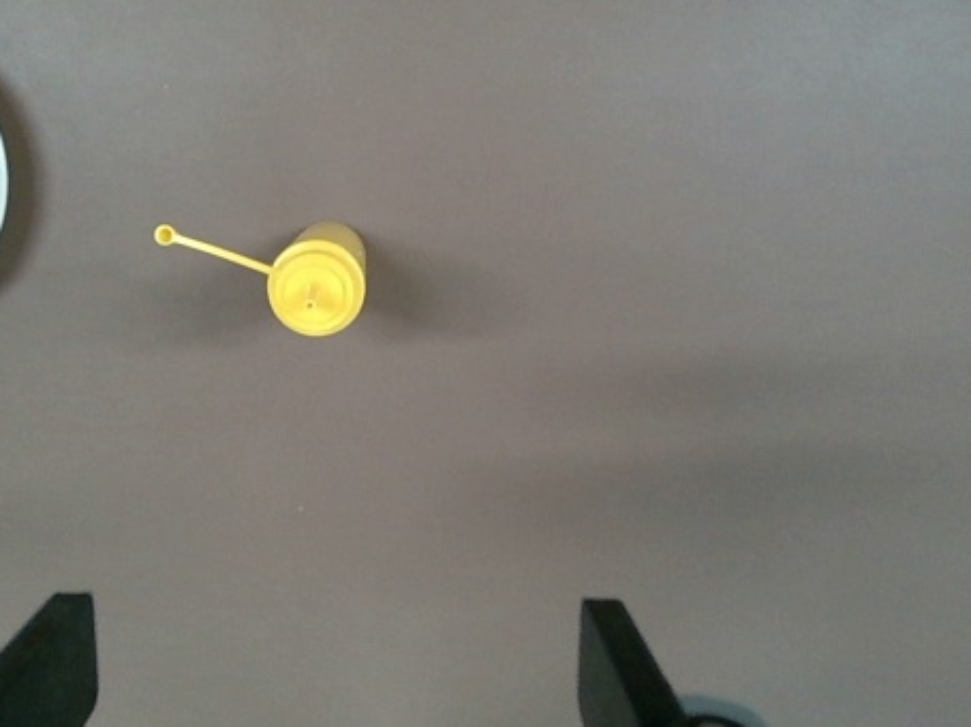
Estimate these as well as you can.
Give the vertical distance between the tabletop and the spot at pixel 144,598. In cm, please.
0.0 cm
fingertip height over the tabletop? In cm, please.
38.7 cm
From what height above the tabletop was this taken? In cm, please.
53.9 cm
